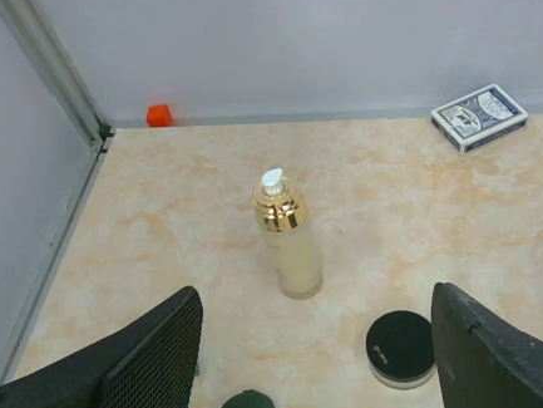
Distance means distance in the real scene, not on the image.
A straight line from the spot at pixel (54, 29) to the spot at pixel (444, 65) would be 462mm long.
The spot at pixel (444, 65) has a depth from the camera of 629mm.
The depth of the spot at pixel (337, 397) is 457mm.
